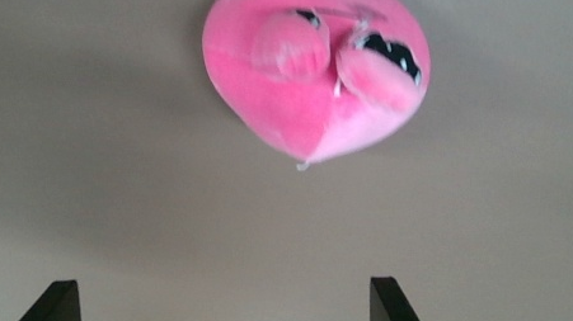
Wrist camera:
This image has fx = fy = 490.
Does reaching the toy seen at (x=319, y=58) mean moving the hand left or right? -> Right
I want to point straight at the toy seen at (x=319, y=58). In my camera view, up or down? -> Up
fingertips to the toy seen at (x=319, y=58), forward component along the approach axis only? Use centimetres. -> 13.6 cm
